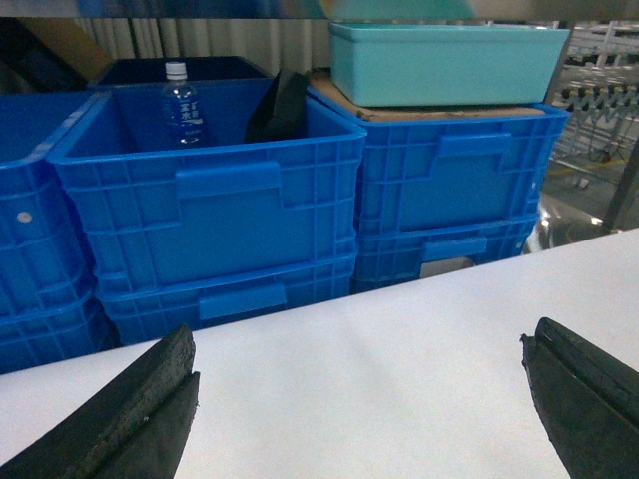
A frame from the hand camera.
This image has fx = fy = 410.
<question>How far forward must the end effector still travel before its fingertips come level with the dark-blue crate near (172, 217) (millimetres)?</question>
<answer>302 millimetres.</answer>
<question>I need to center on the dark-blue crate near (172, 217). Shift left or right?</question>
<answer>Left.</answer>
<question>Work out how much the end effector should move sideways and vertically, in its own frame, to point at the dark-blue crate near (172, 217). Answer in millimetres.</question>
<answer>Left 169 millimetres, down 113 millimetres.</answer>
